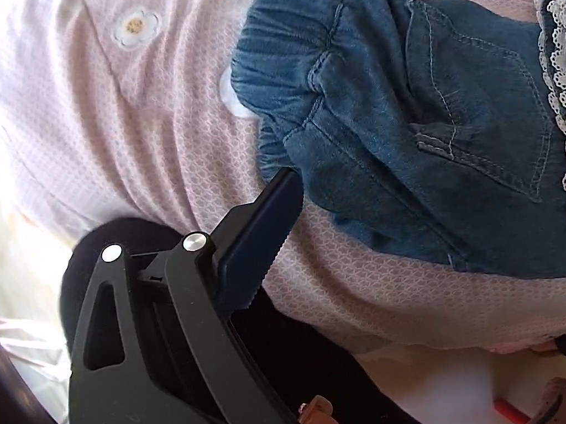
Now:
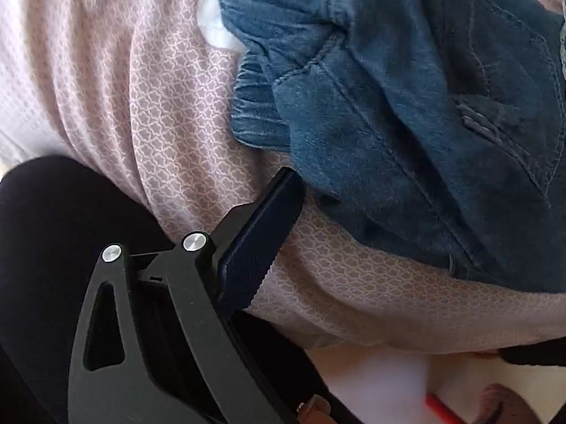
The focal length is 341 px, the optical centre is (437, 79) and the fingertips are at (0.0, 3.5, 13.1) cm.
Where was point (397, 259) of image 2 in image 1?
[408, 261]
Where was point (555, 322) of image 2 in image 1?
out of view
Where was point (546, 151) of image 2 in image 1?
[516, 155]
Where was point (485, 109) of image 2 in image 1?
[439, 133]
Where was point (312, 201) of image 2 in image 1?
[329, 223]
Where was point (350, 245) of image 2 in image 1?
[368, 254]
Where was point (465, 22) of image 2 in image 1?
[425, 64]
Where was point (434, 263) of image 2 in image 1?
[436, 260]
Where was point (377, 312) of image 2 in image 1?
[403, 309]
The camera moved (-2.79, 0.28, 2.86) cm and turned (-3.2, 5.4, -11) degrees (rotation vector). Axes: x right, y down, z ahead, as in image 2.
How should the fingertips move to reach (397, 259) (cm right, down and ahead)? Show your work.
In image 1: (408, 261)
Lens distortion: too large to triangulate
Estimated depth ≈ 12.1 cm
Right of the camera ≈ -1.6 cm
Down from the camera ≈ 7.2 cm
Offset = (right, down, depth) - fingertips = (-1.6, 7.2, 12.1) - (0.0, 3.5, 13.1) = (-1.6, 3.7, -1.0) cm
Between the fingers? no
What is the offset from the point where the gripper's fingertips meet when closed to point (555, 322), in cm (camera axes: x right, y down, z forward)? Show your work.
In image 1: out of view, so can't triangulate
Estimated depth ≈ 17.7 cm
Right of the camera ≈ 8.0 cm
Down from the camera ≈ 16.5 cm
Offset = (right, down, depth) - fingertips = (8.0, 16.5, 17.7) - (0.0, 3.5, 13.1) = (8.0, 13.0, 4.6) cm
Between the fingers? no
